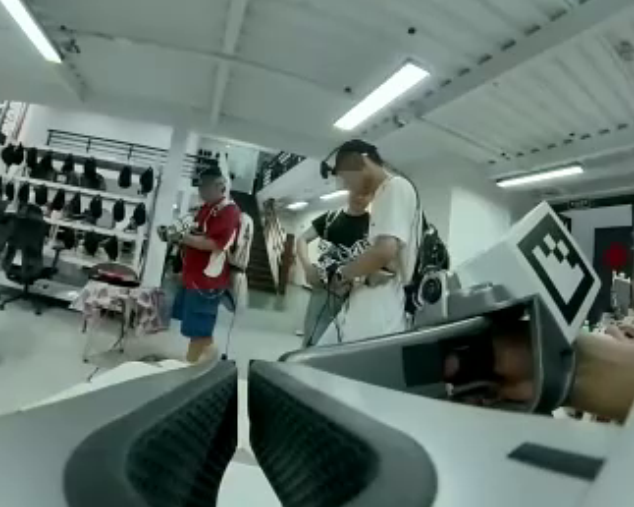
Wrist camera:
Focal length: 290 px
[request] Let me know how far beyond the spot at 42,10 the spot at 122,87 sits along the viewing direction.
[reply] 155 centimetres.
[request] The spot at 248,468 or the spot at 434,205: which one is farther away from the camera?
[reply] The spot at 434,205.
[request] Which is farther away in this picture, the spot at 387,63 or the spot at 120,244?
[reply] The spot at 120,244.
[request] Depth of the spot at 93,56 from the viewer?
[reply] 222 centimetres.
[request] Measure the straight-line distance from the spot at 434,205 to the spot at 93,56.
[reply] 489 centimetres.
